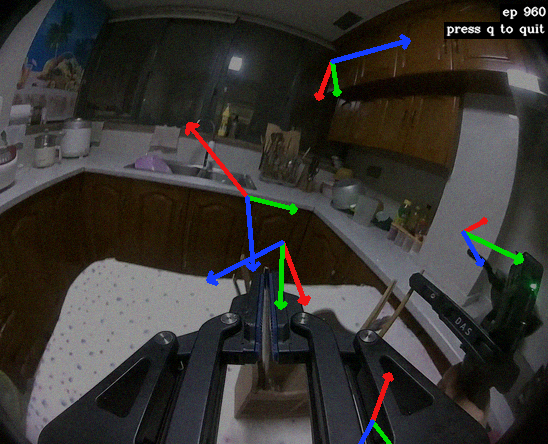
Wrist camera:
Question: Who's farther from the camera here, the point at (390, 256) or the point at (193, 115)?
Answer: Depth comparison of the point at (390, 256) and the point at (193, 115): the farther is the point at (193, 115).

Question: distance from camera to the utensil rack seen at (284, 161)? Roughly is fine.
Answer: Along the camera's viewing axis, the utensil rack seen at (284, 161) is 5 ft out.

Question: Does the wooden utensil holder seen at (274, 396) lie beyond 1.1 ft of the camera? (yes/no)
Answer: No.

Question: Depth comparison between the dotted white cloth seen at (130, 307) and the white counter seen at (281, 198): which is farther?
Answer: Given the dotted white cloth seen at (130, 307) and the white counter seen at (281, 198), the farther one from the lens is the white counter.

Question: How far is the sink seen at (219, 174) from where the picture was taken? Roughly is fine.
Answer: The distance between the lens and the sink seen at (219, 174) is 5 ft.

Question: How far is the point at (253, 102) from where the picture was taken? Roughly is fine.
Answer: The camera sees the point at (253, 102) at a depth of 5 ft.

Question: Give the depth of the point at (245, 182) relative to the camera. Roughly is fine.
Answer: The point at (245, 182) has a depth from the camera of 5 ft.

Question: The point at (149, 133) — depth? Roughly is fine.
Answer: Looking through the camera, the point at (149, 133) is about 5 ft away.

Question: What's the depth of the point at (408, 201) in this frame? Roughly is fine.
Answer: The estimated depth of the point at (408, 201) from the camera is 3 ft.

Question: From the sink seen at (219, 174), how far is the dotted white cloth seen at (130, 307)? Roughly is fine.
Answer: The sink seen at (219, 174) and the dotted white cloth seen at (130, 307) are 4 ft apart.

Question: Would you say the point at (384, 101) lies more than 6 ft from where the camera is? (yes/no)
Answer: No.

